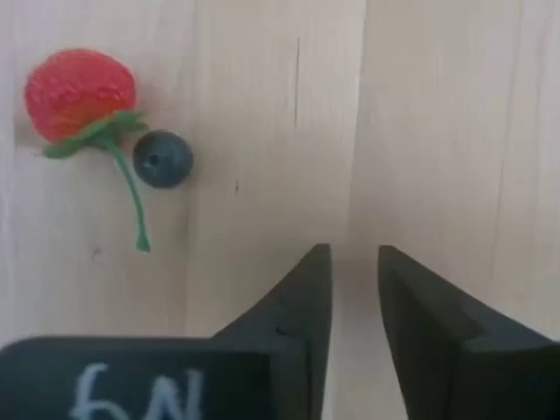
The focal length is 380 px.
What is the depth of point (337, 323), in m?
0.120
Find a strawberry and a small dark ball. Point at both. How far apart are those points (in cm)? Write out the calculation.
Strawberry: at (78, 95), depth ≈ 9.4 cm
Small dark ball: at (161, 158), depth ≈ 10.3 cm
Gap in the image plane ≈ 2.3 cm
Depth gap = 10.3 - 9.4 = 0.9 cm
Straight-line distance = sqrt(gap in the image plane^2 + depth gap^2) = sqrt(2.3^2 + 0.9^2) = 2.5 cm
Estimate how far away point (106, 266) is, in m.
0.112
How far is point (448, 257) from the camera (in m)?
0.123
